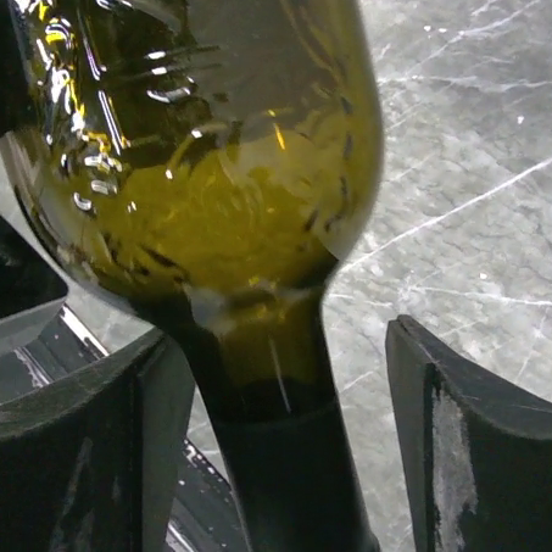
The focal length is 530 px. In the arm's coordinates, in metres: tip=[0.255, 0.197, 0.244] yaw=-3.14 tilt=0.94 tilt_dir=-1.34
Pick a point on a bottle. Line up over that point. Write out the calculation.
Bottle: at (177, 79)
Going straight down, the gripper lands at: (293, 323)
Gap right in the image ~ 0.006 m (as if seen from straight overhead; perspective puts the point's pixel left of the landing spot)
Gap up in the image ~ 0.044 m
Image right, in the arm's axes = (cos(yaw), sin(yaw)) = (cos(-3.14), sin(-3.14)) = (-1.000, -0.002)
Image up, in the arm's axes = (-sin(yaw), cos(yaw)) = (0.002, -1.000)
Move = gap right * image right + gap up * image up = 0.006 * (-1.000, -0.002) + 0.044 * (0.002, -1.000) = (-0.006, -0.044) m
Goal = tip + move = (0.255, 0.197) + (-0.006, -0.044) = (0.249, 0.153) m
Length of the move = sqrt((-0.006)**2 + (-0.044)**2) = 0.044 m
Already lined up (within 0.02 m)? 0.044 >= 0.02, so no
